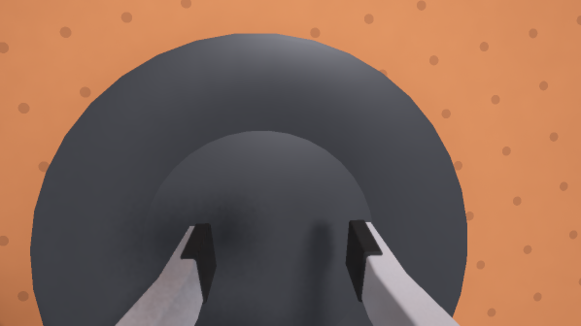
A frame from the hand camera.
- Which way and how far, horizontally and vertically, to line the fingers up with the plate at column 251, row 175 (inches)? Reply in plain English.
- For a straight-on approach to the plate, shift the end effector 0.6 inches to the left and 0.7 inches up.
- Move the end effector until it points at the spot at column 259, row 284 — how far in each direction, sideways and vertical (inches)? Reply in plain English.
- The alignment correction needed for the spot at column 259, row 284 in the tool frame is 0.4 inches to the left and 1.7 inches down.
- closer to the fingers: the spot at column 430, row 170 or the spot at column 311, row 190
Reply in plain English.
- Checking the spot at column 430, row 170 against the spot at column 311, row 190, the one nearer my gripper is the spot at column 311, row 190.
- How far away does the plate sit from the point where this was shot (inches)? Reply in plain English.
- From where the picture was taken, the plate is about 5.6 inches away.
